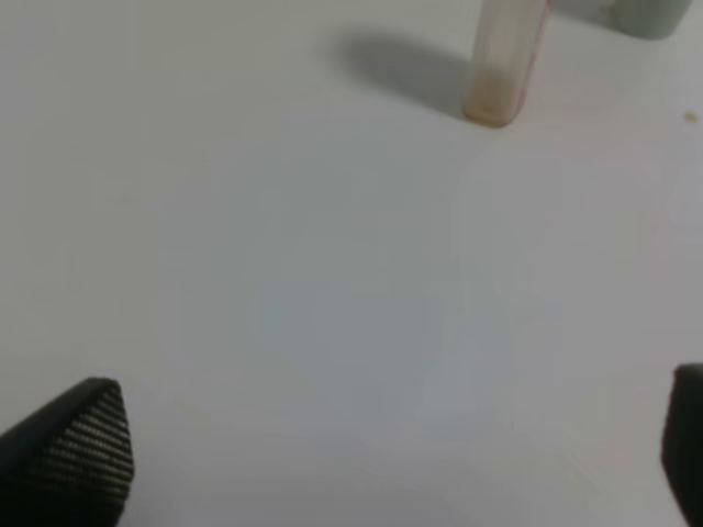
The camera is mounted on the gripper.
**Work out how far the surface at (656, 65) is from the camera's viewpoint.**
47 cm

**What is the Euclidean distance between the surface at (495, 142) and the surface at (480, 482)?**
22 cm

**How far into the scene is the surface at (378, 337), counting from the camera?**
31 cm

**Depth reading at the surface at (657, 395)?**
30 cm

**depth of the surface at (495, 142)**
41 cm

